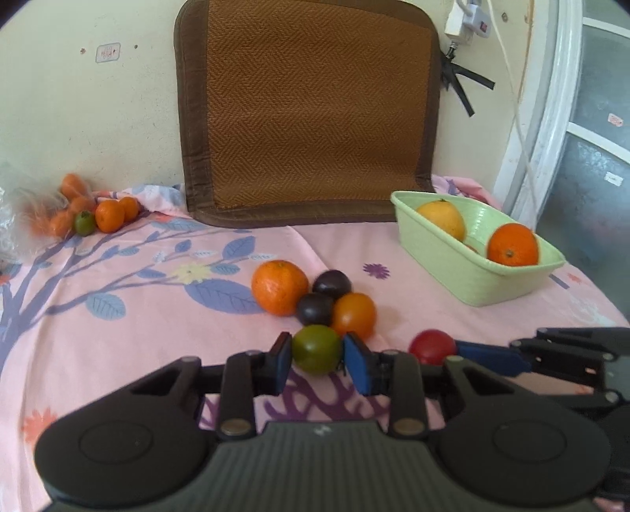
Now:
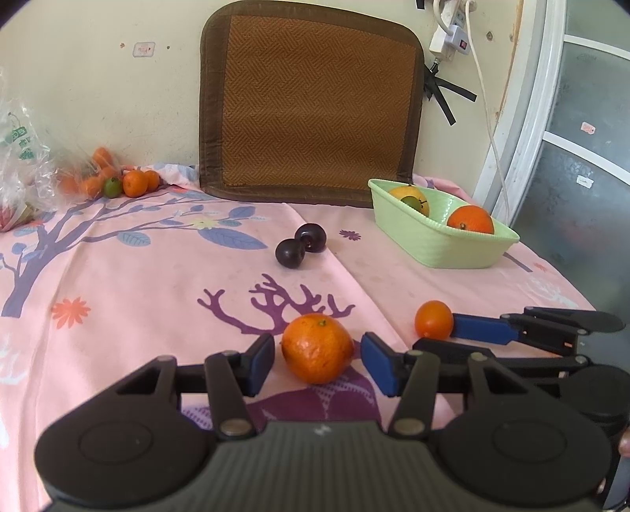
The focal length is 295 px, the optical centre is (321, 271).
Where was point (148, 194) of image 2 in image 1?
[126, 227]
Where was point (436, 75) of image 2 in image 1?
[453, 61]
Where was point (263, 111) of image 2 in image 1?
[256, 113]
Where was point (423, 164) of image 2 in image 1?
[442, 162]
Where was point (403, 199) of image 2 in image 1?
[436, 221]
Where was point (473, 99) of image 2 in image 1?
[492, 86]
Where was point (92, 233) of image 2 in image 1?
[58, 298]
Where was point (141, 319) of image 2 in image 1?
hidden
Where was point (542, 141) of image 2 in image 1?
[567, 133]
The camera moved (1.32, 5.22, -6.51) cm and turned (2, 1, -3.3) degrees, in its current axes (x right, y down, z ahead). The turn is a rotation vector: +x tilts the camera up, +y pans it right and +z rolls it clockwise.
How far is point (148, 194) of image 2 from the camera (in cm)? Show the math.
In image 1: (126, 227)
Lens distortion: too large to triangulate
Depth ≈ 34.4 cm
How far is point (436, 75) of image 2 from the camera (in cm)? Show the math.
In image 1: (453, 61)
Lens distortion: too large to triangulate
Depth ≈ 45.0 cm
